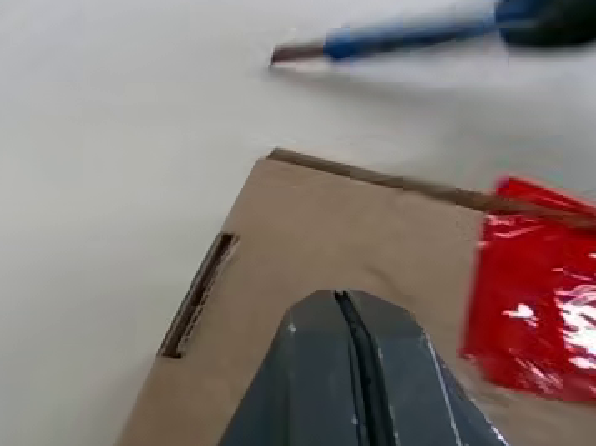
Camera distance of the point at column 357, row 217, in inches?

5.4 inches.

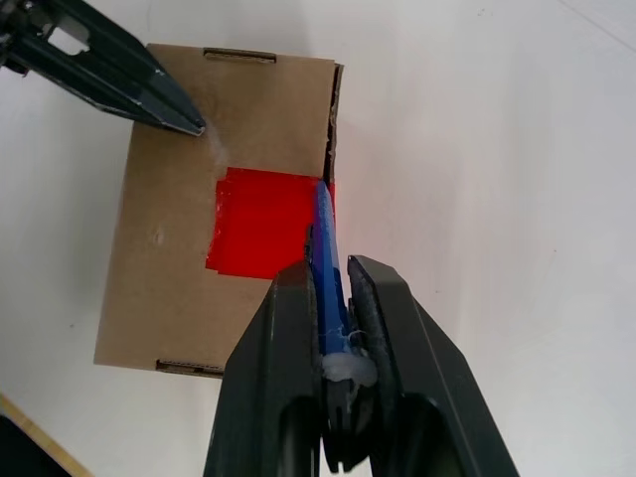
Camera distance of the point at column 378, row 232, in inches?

8.6 inches.

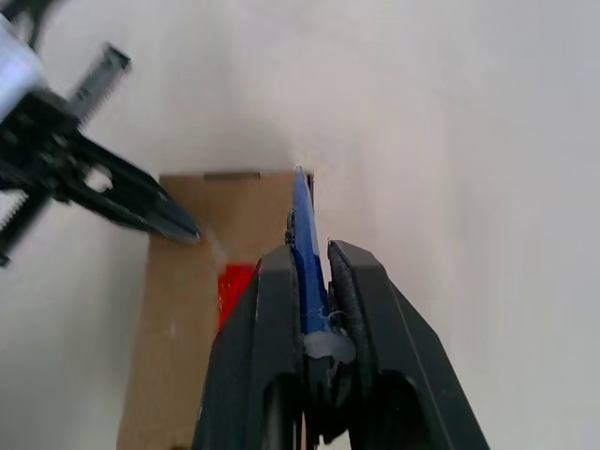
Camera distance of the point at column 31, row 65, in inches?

5.7 inches.

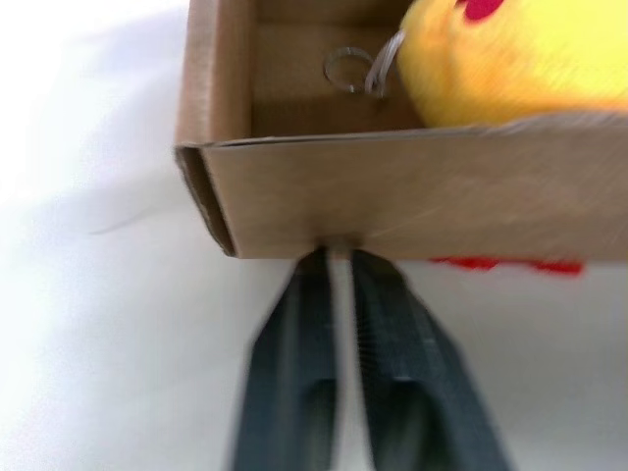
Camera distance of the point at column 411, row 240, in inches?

3.6 inches.

